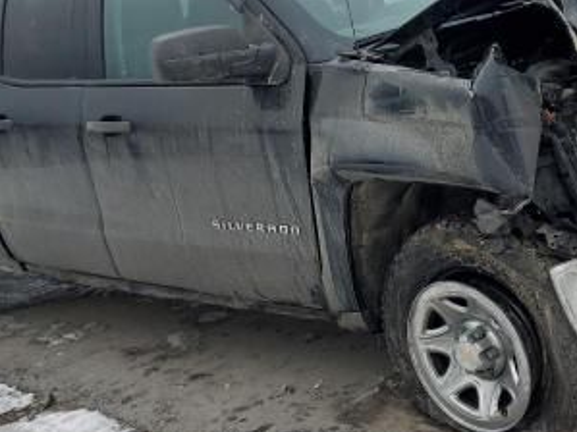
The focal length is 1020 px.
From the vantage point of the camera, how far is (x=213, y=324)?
516 cm

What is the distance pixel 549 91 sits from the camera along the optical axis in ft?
9.94

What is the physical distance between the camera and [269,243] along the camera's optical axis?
376 cm

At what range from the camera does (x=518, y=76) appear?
2932 mm

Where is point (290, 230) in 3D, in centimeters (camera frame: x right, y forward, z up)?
(1, 365, -5)

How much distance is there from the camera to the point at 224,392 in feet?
14.1

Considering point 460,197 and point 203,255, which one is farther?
point 203,255

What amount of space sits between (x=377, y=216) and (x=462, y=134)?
0.61 metres

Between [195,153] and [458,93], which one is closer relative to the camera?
[458,93]

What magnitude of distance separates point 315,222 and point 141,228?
1.00m

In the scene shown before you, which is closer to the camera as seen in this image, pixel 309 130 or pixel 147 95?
pixel 309 130

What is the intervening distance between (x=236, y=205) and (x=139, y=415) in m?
1.01

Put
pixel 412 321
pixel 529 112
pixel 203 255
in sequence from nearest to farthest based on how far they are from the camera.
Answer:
pixel 529 112, pixel 412 321, pixel 203 255

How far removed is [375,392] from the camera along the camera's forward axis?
3966 millimetres

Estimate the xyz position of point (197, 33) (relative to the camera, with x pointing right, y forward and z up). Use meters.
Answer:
(-0.31, 3.53, 0.63)

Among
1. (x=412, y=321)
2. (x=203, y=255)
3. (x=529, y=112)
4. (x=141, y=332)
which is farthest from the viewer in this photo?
(x=141, y=332)

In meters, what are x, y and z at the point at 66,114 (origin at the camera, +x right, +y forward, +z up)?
(-0.96, 4.46, 0.44)

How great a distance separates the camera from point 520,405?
10.4 ft

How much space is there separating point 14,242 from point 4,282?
2.03 metres

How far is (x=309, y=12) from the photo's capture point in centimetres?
366

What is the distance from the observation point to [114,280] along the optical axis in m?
4.66

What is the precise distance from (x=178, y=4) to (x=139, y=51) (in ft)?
0.96

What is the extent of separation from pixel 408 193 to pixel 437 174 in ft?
1.28
